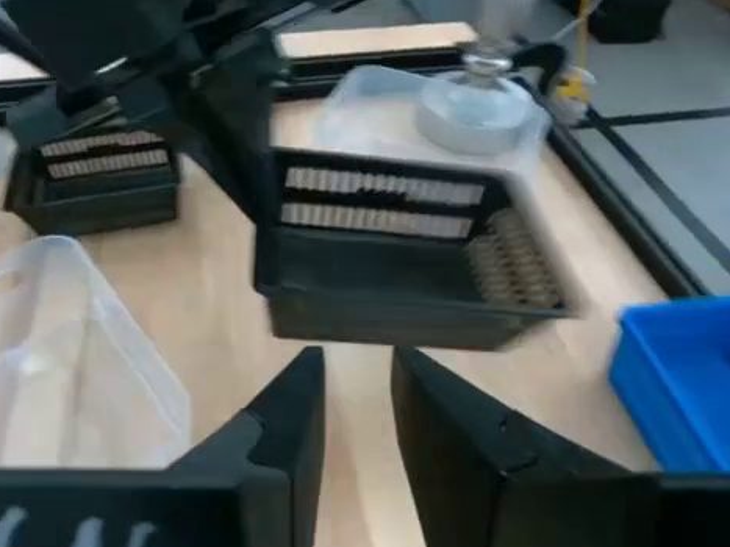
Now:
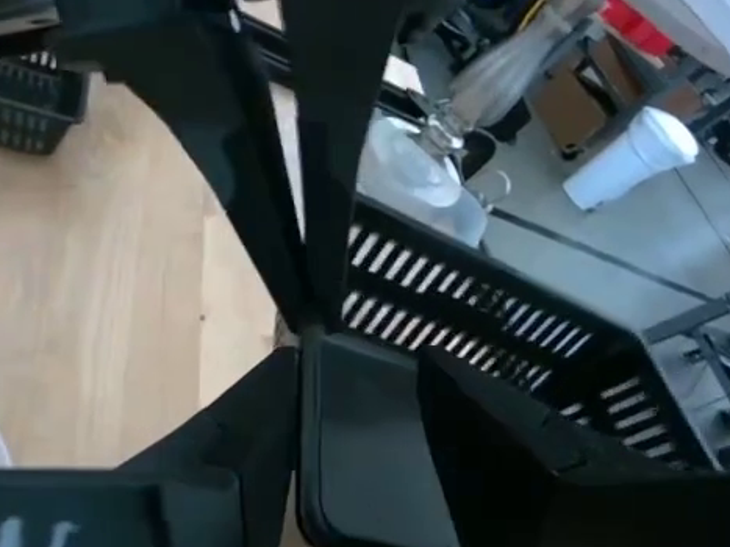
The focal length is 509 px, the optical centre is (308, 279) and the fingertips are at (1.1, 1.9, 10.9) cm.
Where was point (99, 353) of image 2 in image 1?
[245, 336]
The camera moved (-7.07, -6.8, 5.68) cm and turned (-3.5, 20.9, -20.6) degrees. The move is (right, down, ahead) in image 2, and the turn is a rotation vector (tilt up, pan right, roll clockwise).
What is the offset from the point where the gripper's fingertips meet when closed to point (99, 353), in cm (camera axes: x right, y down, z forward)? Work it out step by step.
Same point in image 1: (245, 336)
Lens distortion: small
Corrected for the turn = (245, 336) rotated by (3.5, -20.9, 20.6) degrees = (30, 245)
Shift in y = 245 − 353 = -108 px
Pixels from centre = 245 − 279 = -34 px
Depth = (focal length × move down − pixels from centre × move ahead) / shift = (509 × (-6.8) − (-34) × 5.68) / (-108) = (-3461.2 − (-193.12)) / (-108) = -3268.08 / (-108) = 30.3 cm
Right of the camera = (x − centre x) × depth / focal length = (99 − 308) × 30.3 / 509 = -12.4 cm
Down from the camera = (y − centre y) × depth / focal length = (353 − 279) × 30.3 / 509 = 4.4 cm
Offset = (right, down, depth) − fingertips = (-12.4, 4.4, 30.3) − (1.1, 1.9, 10.9) = (-13.5, 2.5, 19.4) cm
Between the fingers? no
